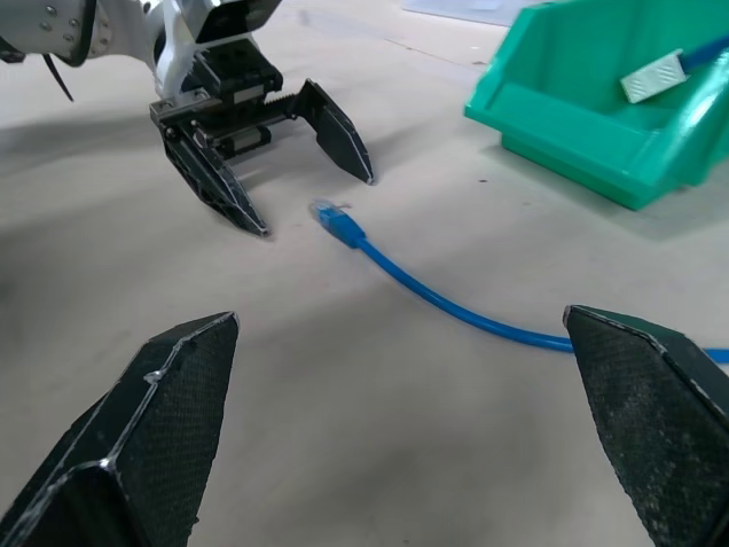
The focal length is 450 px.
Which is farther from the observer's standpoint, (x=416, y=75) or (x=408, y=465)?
(x=416, y=75)

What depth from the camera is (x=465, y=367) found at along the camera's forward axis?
15.7cm

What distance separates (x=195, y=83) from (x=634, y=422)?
0.821 feet

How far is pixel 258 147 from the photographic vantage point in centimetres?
29.2

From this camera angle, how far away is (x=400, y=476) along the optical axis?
0.127 meters

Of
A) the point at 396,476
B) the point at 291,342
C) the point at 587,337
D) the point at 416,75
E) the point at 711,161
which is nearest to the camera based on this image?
the point at 587,337

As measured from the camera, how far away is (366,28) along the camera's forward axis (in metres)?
0.482

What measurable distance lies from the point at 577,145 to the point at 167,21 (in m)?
0.219

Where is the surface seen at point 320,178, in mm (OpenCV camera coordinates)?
(-25, -55, 260)

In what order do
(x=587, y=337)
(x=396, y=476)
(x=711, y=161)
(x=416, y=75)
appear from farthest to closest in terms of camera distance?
(x=416, y=75)
(x=711, y=161)
(x=396, y=476)
(x=587, y=337)

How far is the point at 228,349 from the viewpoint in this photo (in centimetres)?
9.5

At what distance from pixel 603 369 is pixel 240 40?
247 millimetres

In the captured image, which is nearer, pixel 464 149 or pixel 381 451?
pixel 381 451

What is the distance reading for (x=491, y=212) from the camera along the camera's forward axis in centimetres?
22.6

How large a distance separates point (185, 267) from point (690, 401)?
0.195 metres

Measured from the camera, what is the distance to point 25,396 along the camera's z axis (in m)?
0.159

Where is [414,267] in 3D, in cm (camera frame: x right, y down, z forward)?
(2.2, -0.3, 20.0)

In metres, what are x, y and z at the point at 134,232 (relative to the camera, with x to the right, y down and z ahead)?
(-0.118, -0.021, 0.230)

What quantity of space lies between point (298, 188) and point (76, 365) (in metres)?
0.138

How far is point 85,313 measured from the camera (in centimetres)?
18.8

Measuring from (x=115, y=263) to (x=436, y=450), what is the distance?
0.559ft

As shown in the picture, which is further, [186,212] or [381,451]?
[186,212]

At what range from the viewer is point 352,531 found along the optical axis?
0.117 m
